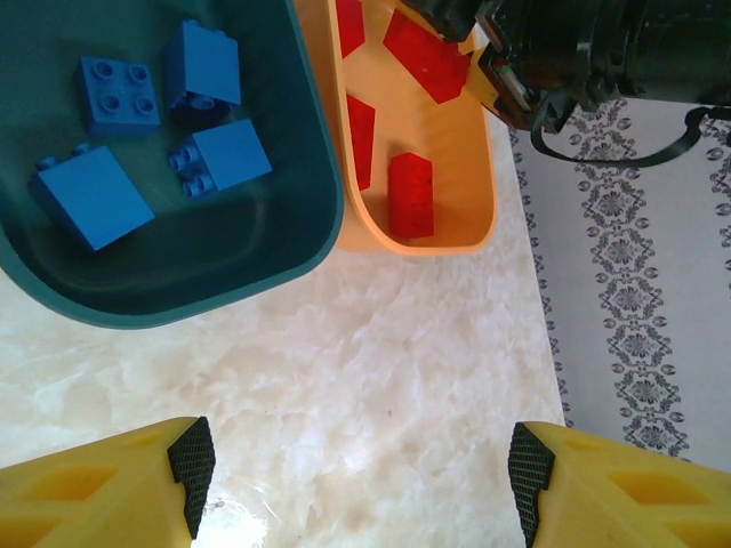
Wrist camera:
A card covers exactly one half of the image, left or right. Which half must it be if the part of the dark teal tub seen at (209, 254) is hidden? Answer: Left.
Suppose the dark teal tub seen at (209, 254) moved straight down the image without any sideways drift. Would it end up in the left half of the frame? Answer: Yes.
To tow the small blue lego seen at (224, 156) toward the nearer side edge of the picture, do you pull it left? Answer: Yes.
